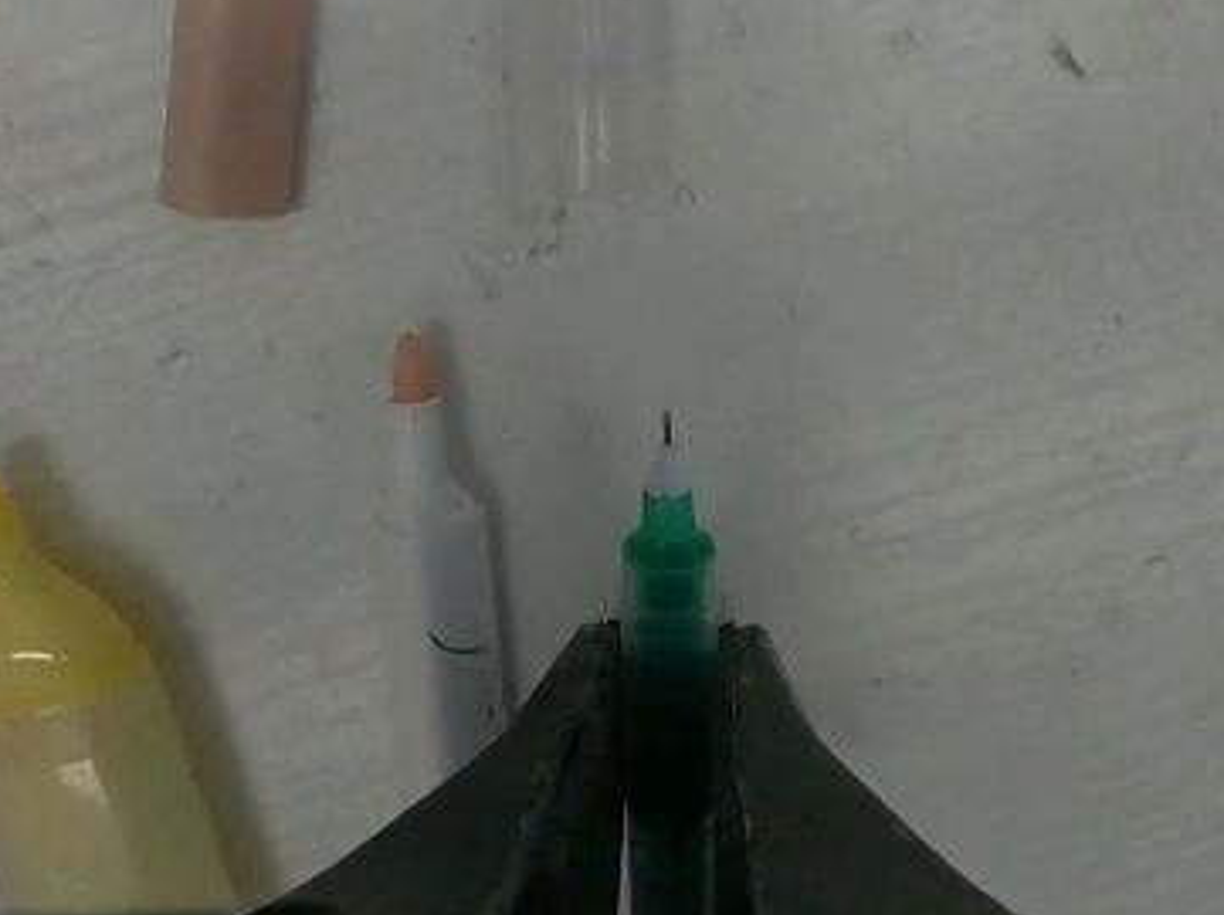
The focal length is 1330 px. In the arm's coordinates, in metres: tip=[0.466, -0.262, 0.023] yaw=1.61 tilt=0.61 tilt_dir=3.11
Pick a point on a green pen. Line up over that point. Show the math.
Green pen: pixel (666, 625)
Where the gripper would land: (693, 635)
Error right in the image ≈ -0.003 m
Error up in the image ≈ 0.010 m
Image right, in the arm's axes = (cos(yaw), sin(yaw)) = (cos(1.61), sin(1.61)) = (-0.039, 0.999)
Image up, in the arm's axes = (-sin(yaw), cos(yaw)) = (-0.999, -0.039)
Move = error right × image right + error up × image up = -0.003 × (-0.039, 0.999) + 0.010 × (-0.999, -0.039) = (-0.010, -0.003) m
Target = tip + move = (0.466, -0.262) + (-0.010, -0.003) = (0.456, -0.265) m
Distance to move = √((-0.010)² + (-0.003)²) = 0.010 m
Already lined up (within 0.02 m)? 0.010 < 0.02, so yes
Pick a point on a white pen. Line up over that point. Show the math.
White pen: pixel (442, 584)
Where the gripper would land: (693, 635)
Error right in the image ≈ -0.027 m
Error up in the image ≈ 0.006 m
Image right, in the arm's axes = (cos(yaw), sin(yaw)) = (cos(1.61), sin(1.61)) = (-0.039, 0.999)
Image up, in the arm's axes = (-sin(yaw), cos(yaw)) = (-0.999, -0.039)
Move = error right × image right + error up × image up = -0.027 × (-0.039, 0.999) + 0.006 × (-0.999, -0.039) = (-0.005, -0.027) m
Target = tip + move = (0.466, -0.262) + (-0.005, -0.027) = (0.461, -0.289) m
Distance to move = √((-0.005)² + (-0.027)²) = 0.027 m
Already lined up (within 0.02 m)? 0.027 ≥ 0.02, so no
